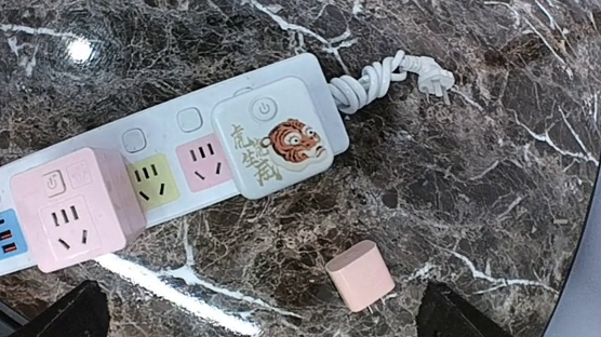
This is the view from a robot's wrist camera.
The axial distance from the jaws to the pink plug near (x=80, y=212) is 3.1 in.
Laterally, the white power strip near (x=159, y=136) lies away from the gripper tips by 2.9 in left.
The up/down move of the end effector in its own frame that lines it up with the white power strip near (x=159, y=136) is 1.2 in down.
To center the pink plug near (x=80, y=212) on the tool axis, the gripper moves 3.9 in left and 1.4 in down.
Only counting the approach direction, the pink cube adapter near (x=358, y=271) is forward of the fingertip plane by 4.8 in.
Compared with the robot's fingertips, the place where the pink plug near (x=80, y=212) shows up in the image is higher.
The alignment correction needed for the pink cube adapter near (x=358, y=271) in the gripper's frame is 2.8 in right and 5.0 in down.
